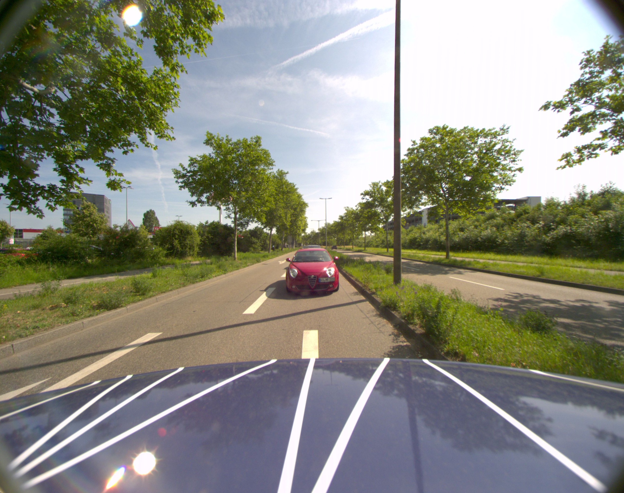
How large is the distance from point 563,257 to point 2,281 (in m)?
36.3

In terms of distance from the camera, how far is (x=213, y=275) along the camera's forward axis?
1104 centimetres

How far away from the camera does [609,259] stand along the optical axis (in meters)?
15.4

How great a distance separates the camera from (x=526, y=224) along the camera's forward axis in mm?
26098

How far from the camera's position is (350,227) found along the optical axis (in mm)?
64765

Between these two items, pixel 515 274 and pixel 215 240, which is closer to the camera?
pixel 515 274

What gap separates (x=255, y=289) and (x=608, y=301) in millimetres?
11343

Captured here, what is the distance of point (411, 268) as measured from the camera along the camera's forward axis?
15.7m

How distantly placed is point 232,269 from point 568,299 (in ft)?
49.4

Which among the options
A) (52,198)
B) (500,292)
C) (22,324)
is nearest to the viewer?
(22,324)

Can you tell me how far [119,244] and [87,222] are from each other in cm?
854

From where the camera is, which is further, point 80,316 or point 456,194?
point 456,194

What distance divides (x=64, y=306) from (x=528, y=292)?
14.1m

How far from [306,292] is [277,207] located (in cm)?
2346

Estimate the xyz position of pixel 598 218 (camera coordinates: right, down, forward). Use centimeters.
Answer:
(2135, -229, 1642)

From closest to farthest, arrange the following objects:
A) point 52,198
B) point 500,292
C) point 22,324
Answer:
point 22,324 < point 52,198 < point 500,292

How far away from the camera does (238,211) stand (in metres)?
21.4

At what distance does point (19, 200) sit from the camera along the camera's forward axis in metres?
6.03

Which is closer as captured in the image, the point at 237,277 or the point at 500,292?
the point at 500,292

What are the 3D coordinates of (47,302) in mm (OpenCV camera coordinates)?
(-7177, 1451, 5925)

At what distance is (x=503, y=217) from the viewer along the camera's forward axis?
30.6 meters

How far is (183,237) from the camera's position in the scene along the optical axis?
22.1 m

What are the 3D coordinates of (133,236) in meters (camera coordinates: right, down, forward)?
(-13.32, -0.88, 16.23)
